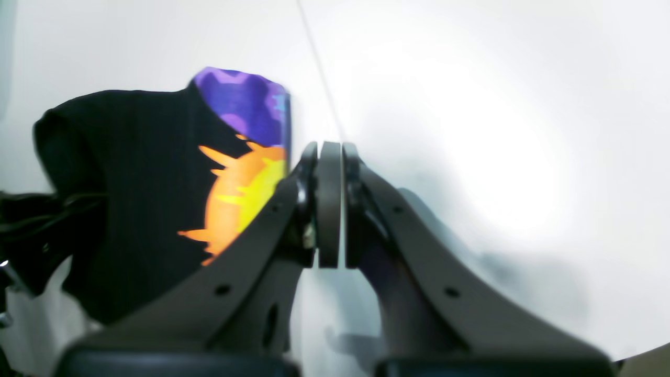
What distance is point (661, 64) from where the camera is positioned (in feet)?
0.445

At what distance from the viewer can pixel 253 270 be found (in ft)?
0.208

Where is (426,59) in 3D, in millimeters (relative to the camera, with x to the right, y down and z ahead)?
(54, -77, 171)

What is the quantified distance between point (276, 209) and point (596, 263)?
167mm

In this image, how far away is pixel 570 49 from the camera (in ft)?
0.484

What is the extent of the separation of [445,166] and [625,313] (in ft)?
0.378

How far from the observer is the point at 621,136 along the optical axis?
0.463 feet

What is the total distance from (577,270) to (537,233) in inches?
1.03

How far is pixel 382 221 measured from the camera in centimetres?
8.1

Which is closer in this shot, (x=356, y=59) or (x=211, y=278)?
(x=211, y=278)

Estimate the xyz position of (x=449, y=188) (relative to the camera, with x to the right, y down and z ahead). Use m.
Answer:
(0.066, 0.000, 0.167)

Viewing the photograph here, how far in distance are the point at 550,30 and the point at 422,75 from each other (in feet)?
0.221

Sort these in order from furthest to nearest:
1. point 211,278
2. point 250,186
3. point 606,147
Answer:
point 250,186 → point 606,147 → point 211,278

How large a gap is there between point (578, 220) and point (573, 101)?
2.44 inches

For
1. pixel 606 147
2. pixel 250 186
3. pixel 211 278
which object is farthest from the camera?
pixel 250 186

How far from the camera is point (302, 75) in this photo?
7.85 inches

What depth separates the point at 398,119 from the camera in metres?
0.176

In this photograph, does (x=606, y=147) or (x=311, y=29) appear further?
(x=311, y=29)

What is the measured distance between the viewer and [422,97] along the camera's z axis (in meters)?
0.172

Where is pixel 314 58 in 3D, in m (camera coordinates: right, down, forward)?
(-0.015, -0.089, 0.196)

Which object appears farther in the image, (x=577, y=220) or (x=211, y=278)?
(x=577, y=220)

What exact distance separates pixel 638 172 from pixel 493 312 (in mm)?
151

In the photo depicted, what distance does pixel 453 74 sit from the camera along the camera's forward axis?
0.166 meters
